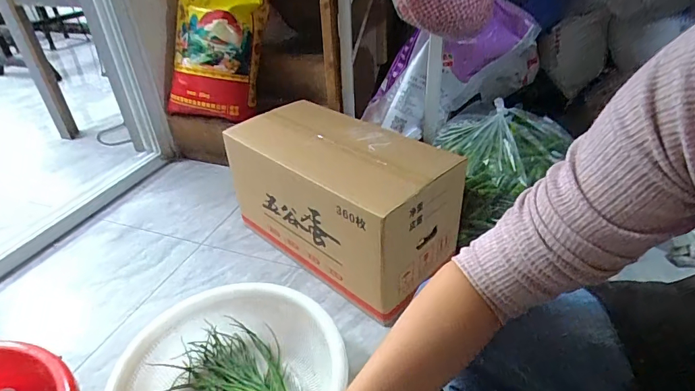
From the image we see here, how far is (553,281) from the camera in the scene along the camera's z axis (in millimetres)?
325

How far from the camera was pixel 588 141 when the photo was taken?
0.954 ft

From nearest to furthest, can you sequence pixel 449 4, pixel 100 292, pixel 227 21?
pixel 449 4 < pixel 100 292 < pixel 227 21

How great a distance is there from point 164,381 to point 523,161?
1.00m

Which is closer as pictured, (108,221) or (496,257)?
(496,257)

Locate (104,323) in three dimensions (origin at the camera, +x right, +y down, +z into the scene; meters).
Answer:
(-0.639, 0.338, 1.088)

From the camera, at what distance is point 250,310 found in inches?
37.54

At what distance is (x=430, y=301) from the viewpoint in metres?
0.37

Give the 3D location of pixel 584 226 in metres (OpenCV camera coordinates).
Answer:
(0.166, 0.021, 0.290)

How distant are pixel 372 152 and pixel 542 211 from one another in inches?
27.40

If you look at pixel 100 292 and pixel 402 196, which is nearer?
pixel 402 196

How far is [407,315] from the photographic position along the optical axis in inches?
14.35

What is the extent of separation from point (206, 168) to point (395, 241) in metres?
0.99

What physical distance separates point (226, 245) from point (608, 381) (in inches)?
40.72

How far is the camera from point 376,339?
3.116 feet

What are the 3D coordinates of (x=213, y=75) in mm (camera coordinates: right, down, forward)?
(-474, -427, 1466)

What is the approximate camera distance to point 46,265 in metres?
1.22

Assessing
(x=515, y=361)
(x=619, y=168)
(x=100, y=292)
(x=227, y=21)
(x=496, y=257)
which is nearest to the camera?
(x=619, y=168)

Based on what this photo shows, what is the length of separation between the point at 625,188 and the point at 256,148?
902 millimetres

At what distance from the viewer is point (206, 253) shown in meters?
1.21

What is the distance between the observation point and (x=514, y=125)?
1.15m

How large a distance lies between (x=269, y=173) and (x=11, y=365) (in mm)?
616

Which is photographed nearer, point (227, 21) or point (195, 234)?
point (195, 234)
